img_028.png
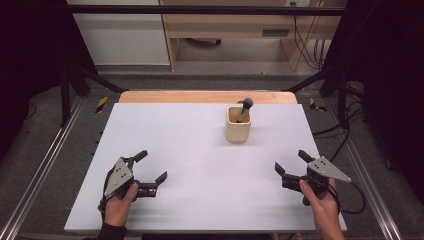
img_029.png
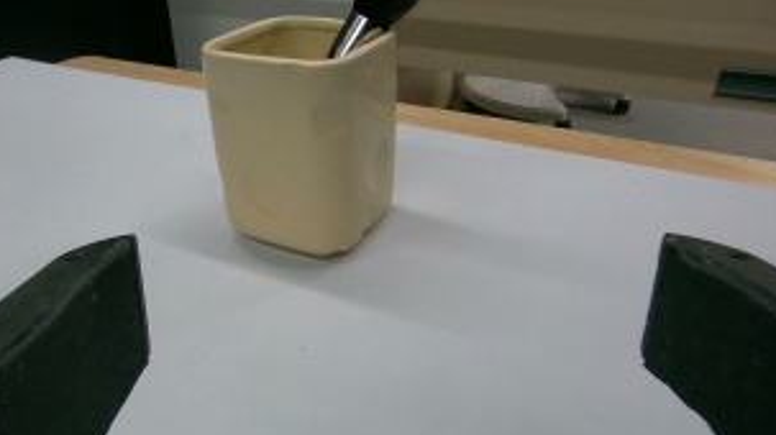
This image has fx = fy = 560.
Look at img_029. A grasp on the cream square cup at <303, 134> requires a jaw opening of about 9.5 cm.
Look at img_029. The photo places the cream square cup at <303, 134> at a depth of 25.9 cm.
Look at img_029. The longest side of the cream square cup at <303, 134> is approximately 13.3 cm.
